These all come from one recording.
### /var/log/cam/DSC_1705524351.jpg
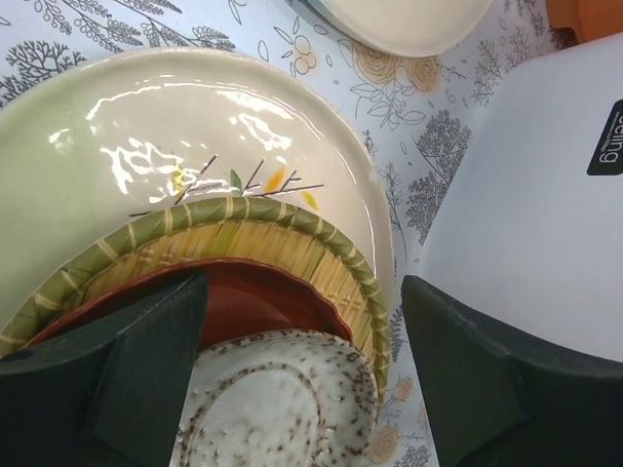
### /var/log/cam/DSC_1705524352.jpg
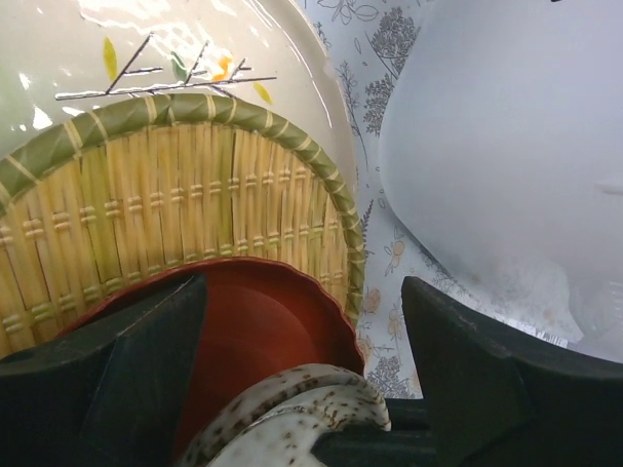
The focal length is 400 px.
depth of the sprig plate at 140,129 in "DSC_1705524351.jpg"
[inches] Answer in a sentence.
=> The distance from the camera to the sprig plate at 140,129 in "DSC_1705524351.jpg" comes out to 5.9 inches.
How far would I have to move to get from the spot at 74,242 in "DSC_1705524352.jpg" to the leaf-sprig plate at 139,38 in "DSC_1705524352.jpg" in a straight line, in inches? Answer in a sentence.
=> The actual distance between the spot at 74,242 in "DSC_1705524352.jpg" and the leaf-sprig plate at 139,38 in "DSC_1705524352.jpg" is close to 3.1 inches.
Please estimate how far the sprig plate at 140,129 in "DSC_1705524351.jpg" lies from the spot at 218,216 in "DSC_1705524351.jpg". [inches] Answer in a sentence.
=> Between the sprig plate at 140,129 in "DSC_1705524351.jpg" and the spot at 218,216 in "DSC_1705524351.jpg", the distance is 1.8 inches.
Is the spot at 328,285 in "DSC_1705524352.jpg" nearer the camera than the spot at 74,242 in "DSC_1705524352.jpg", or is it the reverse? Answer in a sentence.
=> Of the spot at 328,285 in "DSC_1705524352.jpg" and the spot at 74,242 in "DSC_1705524352.jpg", the camera is closer to the spot at 74,242 in "DSC_1705524352.jpg".
